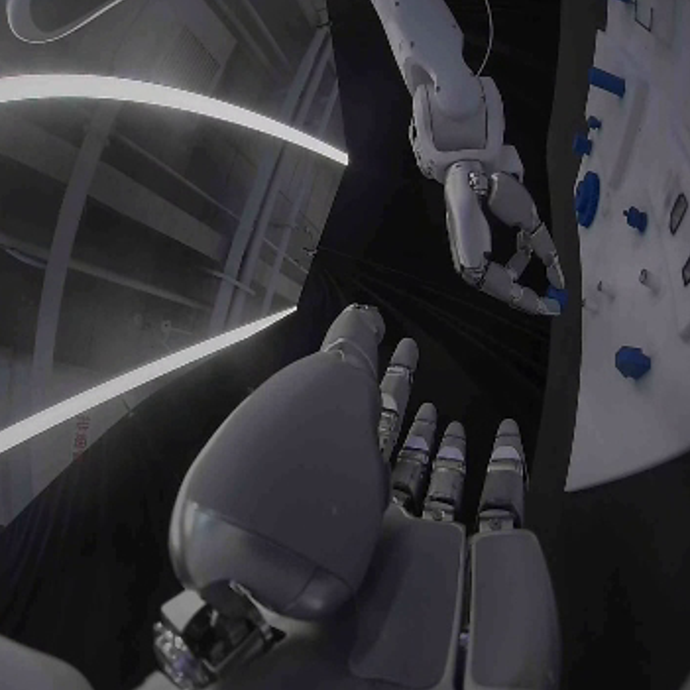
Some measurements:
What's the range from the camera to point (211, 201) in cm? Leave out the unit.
219
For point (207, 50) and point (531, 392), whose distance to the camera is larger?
point (207, 50)
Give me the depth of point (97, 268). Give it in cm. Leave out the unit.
144
